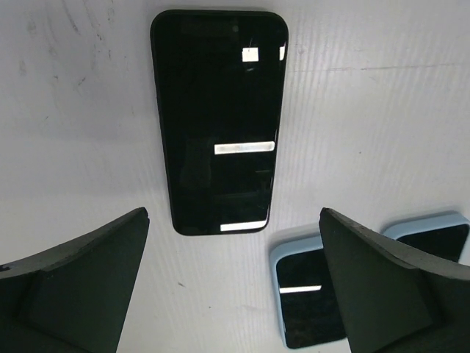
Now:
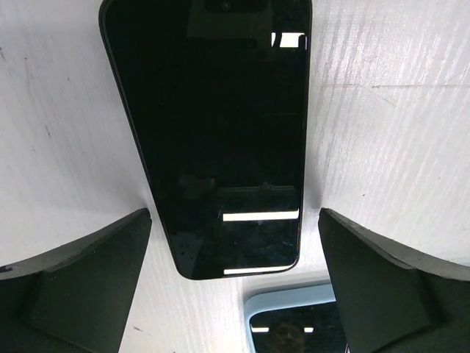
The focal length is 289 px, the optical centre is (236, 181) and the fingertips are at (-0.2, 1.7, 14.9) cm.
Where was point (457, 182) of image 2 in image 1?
[428, 139]
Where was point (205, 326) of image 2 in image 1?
[238, 278]
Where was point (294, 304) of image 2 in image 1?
[313, 248]
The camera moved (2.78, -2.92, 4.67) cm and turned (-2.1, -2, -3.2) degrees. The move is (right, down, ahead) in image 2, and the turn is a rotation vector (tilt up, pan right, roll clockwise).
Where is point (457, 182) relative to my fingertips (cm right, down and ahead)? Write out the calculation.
In image 1: (428, 139)
Lens distortion: small
Corrected for the turn = (428, 139) rotated by (2.1, 2, 3.2) degrees = (446, 138)
Parallax in y = 138 - 182 = -44 px
Pixels from centre = 138 - 181 = -43 px
Depth = (focal length * move down - pixels from centre * move ahead) / parallax = (289 * (-2.92) - (-43) * 4.67) / (-44) = (-843.88 - (-200.81)) / (-44) = -643.07 / (-44) = 14.6 cm
Right of the camera = (x - centre x) * depth / focal length = (457 - 236) * 14.6 / 289 = 11.2 cm
Down from the camera = (y - centre y) * depth / focal length = (182 - 181) * 14.6 / 289 = 0.1 cm
Offset = (right, down, depth) - fingertips = (11.2, 0.1, 14.6) - (-0.2, 1.7, 14.9) = (11.4, -1.6, -0.3) cm
Would the fingertips close on that exact spot? no
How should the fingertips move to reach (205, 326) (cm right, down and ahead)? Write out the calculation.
In image 1: (238, 278)
Lens distortion: small
Corrected for the turn = (238, 278) rotated by (2.1, 2, 3.2) degrees = (243, 267)
Parallax in y = 267 - 326 = -59 px
Pixels from centre = 267 - 181 = 86 px
Depth = (focal length * move down - pixels from centre * move ahead) / parallax = (289 * (-2.92) - 86 * 4.67) / (-59) = (-843.88 - 401.62) / (-59) = -1245.5 / (-59) = 21.1 cm
Right of the camera = (x - centre x) * depth / focal length = (205 - 236) * 21.1 / 289 = -2.3 cm
Down from the camera = (y - centre y) * depth / focal length = (326 - 181) * 21.1 / 289 = 10.6 cm
Offset = (right, down, depth) - fingertips = (-2.3, 10.6, 21.1) - (-0.2, 1.7, 14.9) = (-2.1, 8.9, 6.2) cm
Would the fingertips close on that exact spot? no
